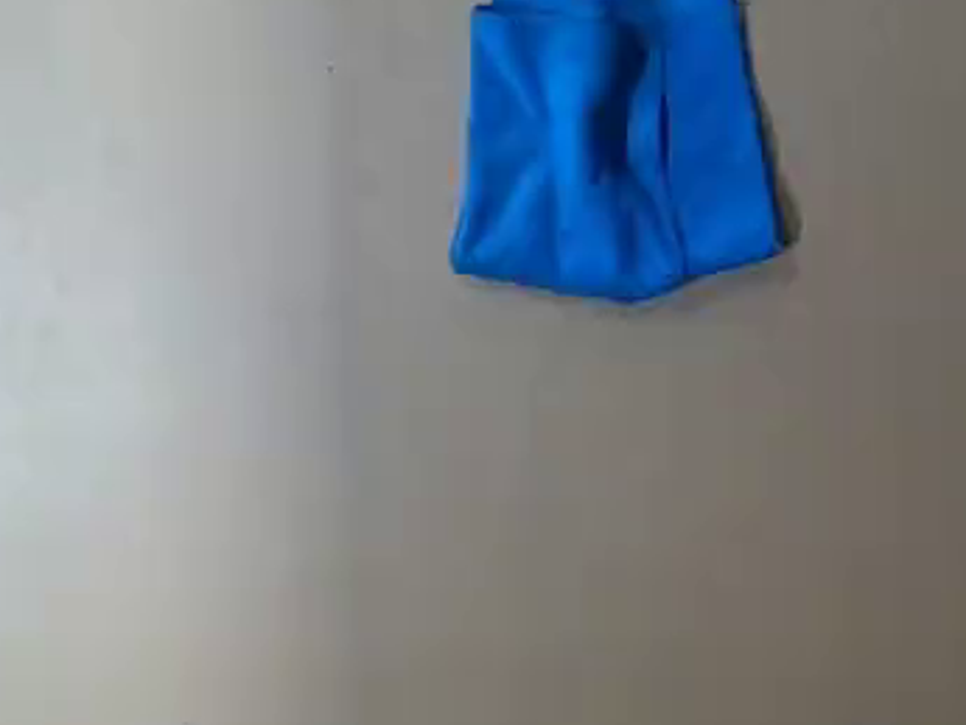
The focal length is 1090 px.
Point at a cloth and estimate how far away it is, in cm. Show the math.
Location: (617, 169)
Opposite edges: (472, 114), (749, 73)
Span in pixels = √((749 - 472)² + (114 - 73)²) = 280 px
Actual span ≈ 13.7 cm
Distance = focal length × actual span / span in pixels = 1090 × 13.7 / 280 = 53.3 cm
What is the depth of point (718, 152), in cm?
53.6
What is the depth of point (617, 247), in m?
0.533
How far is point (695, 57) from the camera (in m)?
0.527
